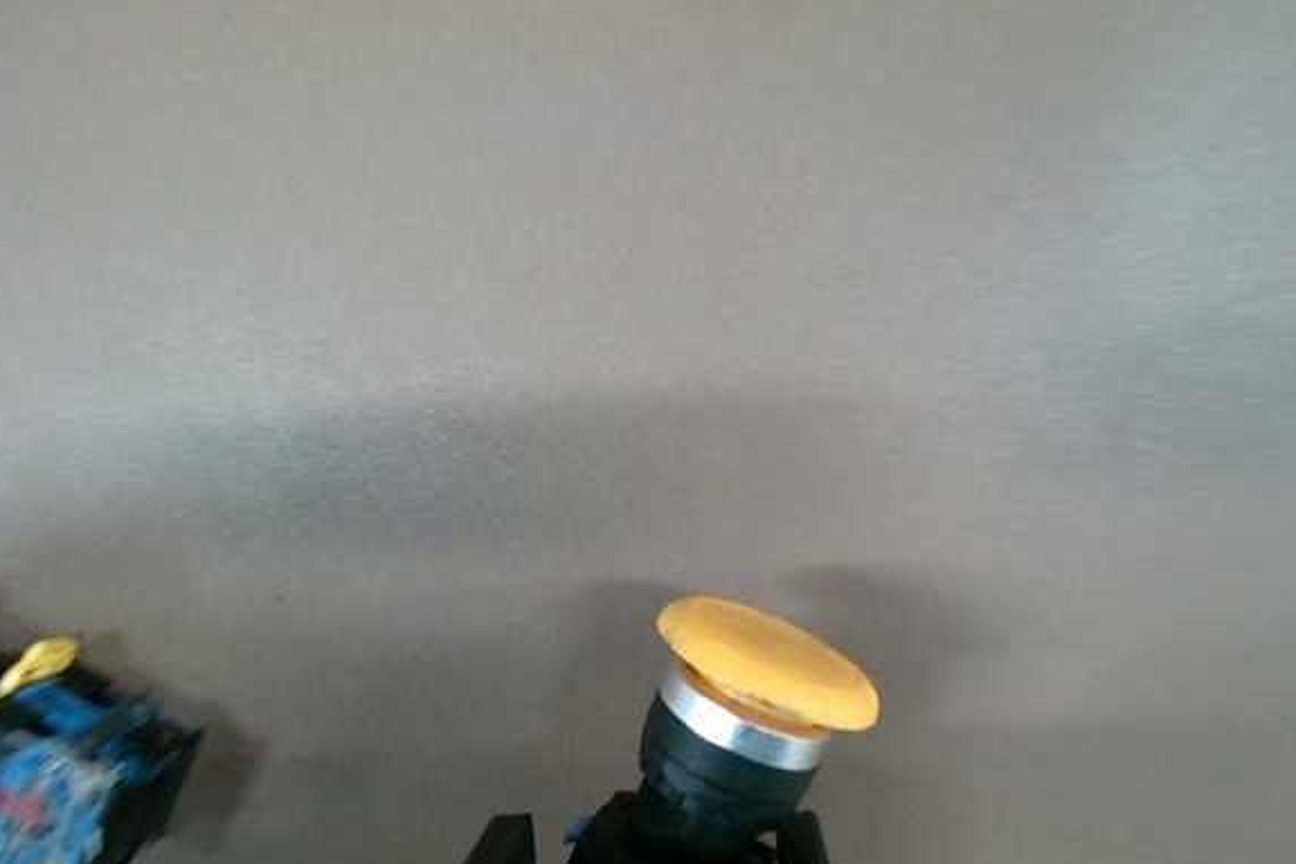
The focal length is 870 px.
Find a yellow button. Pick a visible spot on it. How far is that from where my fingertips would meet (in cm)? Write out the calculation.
Where the fingertips would meet: at (652, 856), depth ~ 16.4 cm
Yellow button: at (761, 660), depth ~ 13.7 cm
Ahead = object depth - fingertip depth = 13.7 - 16.4 = -2.7 cm
Right of the fingertips ~ 1.9 cm
Down from the fingertips ~ -4.1 cm
Straight-line distance = sqrt(ahead**2 + right**2 + down**2) = sqrt((-2.7)**2 + 1.9**2 + (-4.1)**2) = 5.3 cm
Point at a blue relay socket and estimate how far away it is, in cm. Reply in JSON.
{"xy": [86, 759], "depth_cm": 17.8}
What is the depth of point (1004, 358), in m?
0.17
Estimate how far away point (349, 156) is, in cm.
17.7
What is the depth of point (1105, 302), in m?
0.16
